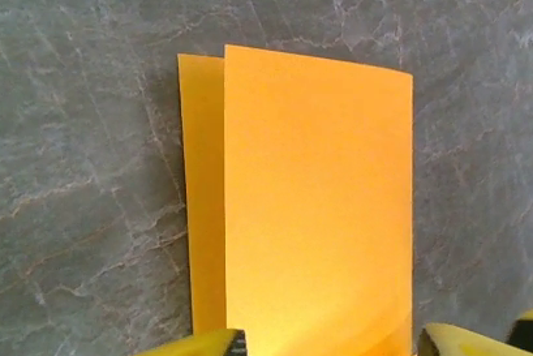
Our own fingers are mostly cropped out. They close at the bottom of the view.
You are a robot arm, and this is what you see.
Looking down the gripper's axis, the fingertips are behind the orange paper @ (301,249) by 4.7 cm.
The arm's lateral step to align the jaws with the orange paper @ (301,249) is 0.9 cm left.
